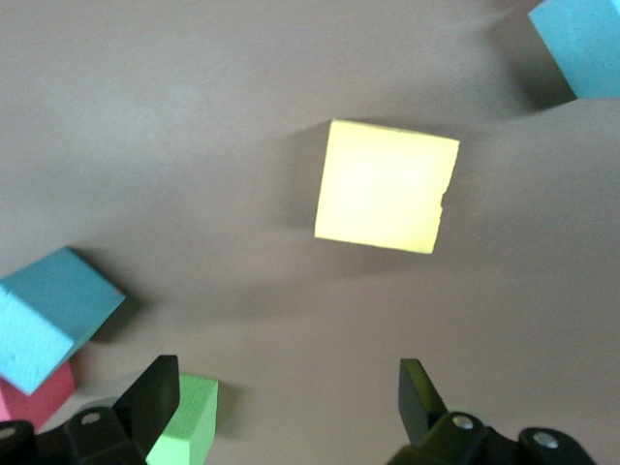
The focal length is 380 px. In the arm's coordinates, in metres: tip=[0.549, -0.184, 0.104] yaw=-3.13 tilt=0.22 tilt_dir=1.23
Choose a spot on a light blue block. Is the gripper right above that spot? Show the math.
Light blue block: at (56, 300)
Where the gripper would land: (309, 279)
Offset right in the picture: about -0.161 m
Offset up in the picture: about 0.001 m
Picture right, in the arm's axes = (cos(yaw), sin(yaw)) = (cos(-3.13), sin(-3.13)) = (-1.000, -0.012)
Picture up, in the arm's axes = (-sin(yaw), cos(yaw)) = (0.012, -1.000)
Move = offset right * picture right + offset up * picture up = -0.161 * (-1.000, -0.012) + 0.001 * (0.012, -1.000) = (0.161, 0.001) m
New position = tip + move = (0.549, -0.184) + (0.161, 0.001) = (0.710, -0.183) m
Length of the move = sqrt(0.161^2 + 0.001^2) = 0.161 m
Lined up (within 0.02 m)? 0.161 >= 0.02, so no
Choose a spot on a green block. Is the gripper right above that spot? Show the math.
Green block: at (186, 440)
Where the gripper would land: (309, 279)
Offset right in the picture: about -0.081 m
Offset up in the picture: about -0.095 m
Picture right, in the arm's axes = (cos(yaw), sin(yaw)) = (cos(-3.13), sin(-3.13)) = (-1.000, -0.012)
Picture up, in the arm's axes = (-sin(yaw), cos(yaw)) = (0.012, -1.000)
Move = offset right * picture right + offset up * picture up = -0.081 * (-1.000, -0.012) + (-0.095) * (0.012, -1.000) = (0.080, 0.096) m
New position = tip + move = (0.549, -0.184) + (0.080, 0.096) = (0.629, -0.088) m
Length of the move = sqrt(0.080^2 + 0.096^2) = 0.125 m
Lined up (within 0.02 m)? 0.125 >= 0.02, so no
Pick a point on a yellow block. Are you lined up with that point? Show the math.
Yellow block: at (386, 174)
Where the gripper would land: (309, 279)
Offset right in the picture: about 0.045 m
Offset up in the picture: about 0.081 m
Picture right, in the arm's axes = (cos(yaw), sin(yaw)) = (cos(-3.13), sin(-3.13)) = (-1.000, -0.012)
Picture up, in the arm's axes = (-sin(yaw), cos(yaw)) = (0.012, -1.000)
Move = offset right * picture right + offset up * picture up = 0.045 * (-1.000, -0.012) + 0.081 * (0.012, -1.000) = (-0.044, -0.082) m
New position = tip + move = (0.549, -0.184) + (-0.044, -0.082) = (0.505, -0.266) m
Length of the move = sqrt((-0.044)^2 + (-0.082)^2) = 0.093 m
Lined up (within 0.02 m)? 0.093 >= 0.02, so no
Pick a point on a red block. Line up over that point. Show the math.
Red block: at (35, 407)
Where the gripper would land: (309, 279)
Offset right in the picture: about -0.205 m
Offset up in the picture: about -0.091 m
Picture right, in the arm's axes = (cos(yaw), sin(yaw)) = (cos(-3.13), sin(-3.13)) = (-1.000, -0.012)
Picture up, in the arm's axes = (-sin(yaw), cos(yaw)) = (0.012, -1.000)
Move = offset right * picture right + offset up * picture up = -0.205 * (-1.000, -0.012) + (-0.091) * (0.012, -1.000) = (0.204, 0.093) m
New position = tip + move = (0.549, -0.184) + (0.204, 0.093) = (0.753, -0.091) m
Length of the move = sqrt(0.204^2 + 0.093^2) = 0.224 m
Lined up before the move (within 0.02 m)? 0.224 >= 0.02, so no
